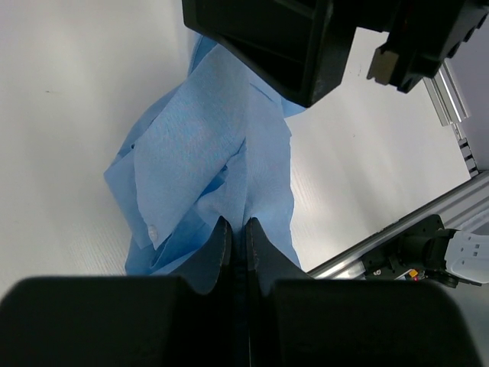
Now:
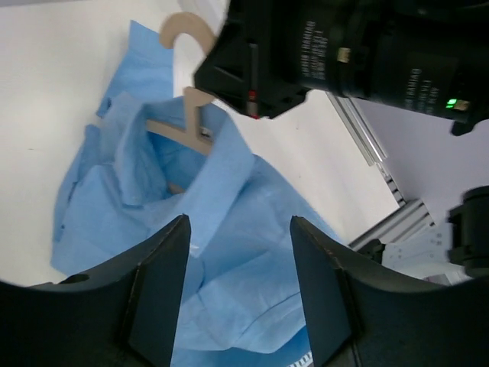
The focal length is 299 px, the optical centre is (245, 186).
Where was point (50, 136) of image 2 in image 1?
[68, 75]
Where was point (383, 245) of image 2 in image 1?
[452, 231]
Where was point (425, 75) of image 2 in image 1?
moved
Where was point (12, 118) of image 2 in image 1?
[26, 51]
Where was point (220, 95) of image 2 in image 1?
moved
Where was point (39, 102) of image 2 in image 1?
[55, 32]
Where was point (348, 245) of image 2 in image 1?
[401, 219]
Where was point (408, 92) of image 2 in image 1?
moved
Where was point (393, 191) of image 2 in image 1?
[466, 158]
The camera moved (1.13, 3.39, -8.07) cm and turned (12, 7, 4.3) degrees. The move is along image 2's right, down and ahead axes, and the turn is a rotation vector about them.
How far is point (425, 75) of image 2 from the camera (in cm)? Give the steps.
In image 1: it moved, so can't triangulate
Depth ≈ 13.0 cm
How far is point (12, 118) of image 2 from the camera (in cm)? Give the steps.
In image 1: (26, 51)
Lens distortion: small
Without the rotation = (26, 51) rotated by (-12, -7, -4.3) degrees = (-26, 129)
Shift in x = -26 - 12 = -38 px
Pixels from centre = -26 - 245 = -271 px
Depth = (focal length × move right - pixels from centre × move ahead) / shift = (299 × 1.13 - (-271) × (-8.07)) / (-38) = (337.87 - 2186.97) / (-38) = -1849.1 / (-38) = 48.7 cm
